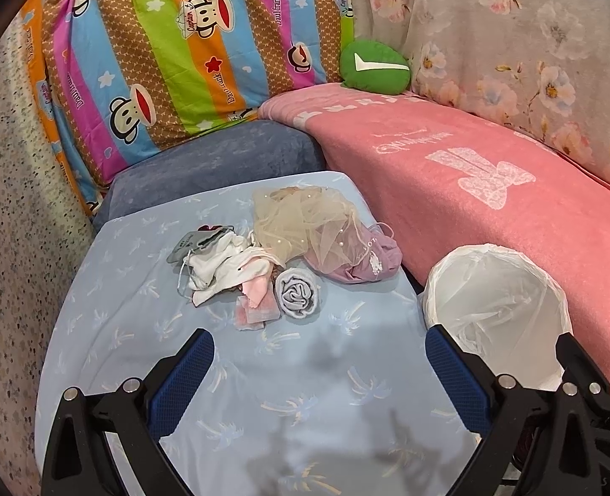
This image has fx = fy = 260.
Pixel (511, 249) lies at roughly 318 millimetres from the camera.
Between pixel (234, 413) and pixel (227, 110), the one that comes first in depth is pixel (234, 413).
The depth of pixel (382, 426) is 208 millimetres.
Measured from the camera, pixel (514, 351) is 328 millimetres away.
